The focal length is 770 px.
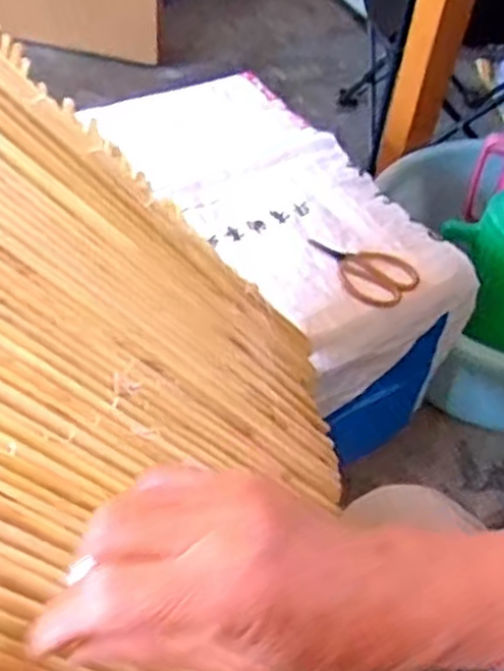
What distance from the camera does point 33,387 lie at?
0.387 metres

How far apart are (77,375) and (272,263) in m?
0.416

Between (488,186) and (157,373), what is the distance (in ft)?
2.370

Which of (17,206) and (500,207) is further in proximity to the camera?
(500,207)

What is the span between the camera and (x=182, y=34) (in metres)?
1.612

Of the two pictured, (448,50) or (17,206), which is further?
(448,50)

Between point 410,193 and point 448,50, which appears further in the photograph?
point 410,193

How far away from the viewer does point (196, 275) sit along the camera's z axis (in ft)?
1.929

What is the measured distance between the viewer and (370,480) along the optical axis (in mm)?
924

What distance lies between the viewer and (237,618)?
0.231m

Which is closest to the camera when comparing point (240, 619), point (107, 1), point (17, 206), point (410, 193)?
point (240, 619)

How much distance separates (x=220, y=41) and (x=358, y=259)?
3.042 ft

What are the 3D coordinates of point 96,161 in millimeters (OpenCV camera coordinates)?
(-108, -120, 548)

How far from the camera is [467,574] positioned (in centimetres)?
28.0

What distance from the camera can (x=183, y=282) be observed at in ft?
1.862

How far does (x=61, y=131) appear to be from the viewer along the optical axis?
0.529 metres

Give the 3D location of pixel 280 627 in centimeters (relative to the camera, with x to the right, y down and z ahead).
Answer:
(0.9, 9.1, 23.5)

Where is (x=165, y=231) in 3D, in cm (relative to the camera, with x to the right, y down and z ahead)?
(-6.4, -7.6, 57.9)

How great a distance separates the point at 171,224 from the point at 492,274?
485 millimetres

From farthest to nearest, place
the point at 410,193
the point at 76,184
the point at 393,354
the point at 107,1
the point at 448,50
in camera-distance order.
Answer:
the point at 107,1, the point at 410,193, the point at 448,50, the point at 393,354, the point at 76,184

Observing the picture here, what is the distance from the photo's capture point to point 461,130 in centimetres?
131.1

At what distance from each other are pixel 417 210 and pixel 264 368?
0.694 m

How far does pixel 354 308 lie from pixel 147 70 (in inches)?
37.30
